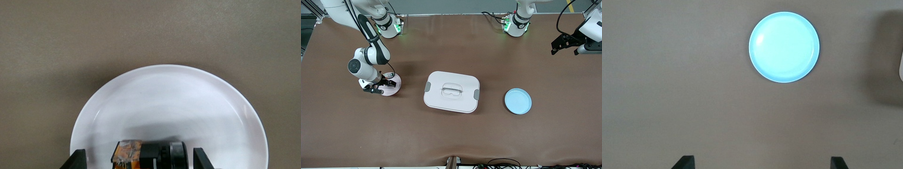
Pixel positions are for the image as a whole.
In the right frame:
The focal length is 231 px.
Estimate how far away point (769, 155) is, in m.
0.666
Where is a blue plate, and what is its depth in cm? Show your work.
Position in the image: (784, 47)
Endpoints: (748, 47), (819, 47)
Size in pixels = 819 − 748 = 71 px
True size ≈ 18.9 cm
Distance from the camera = focal length × true size ÷ size in pixels = 231 × 18.9 ÷ 71 = 61.5 cm
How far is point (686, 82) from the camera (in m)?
0.646
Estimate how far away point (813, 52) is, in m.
0.612
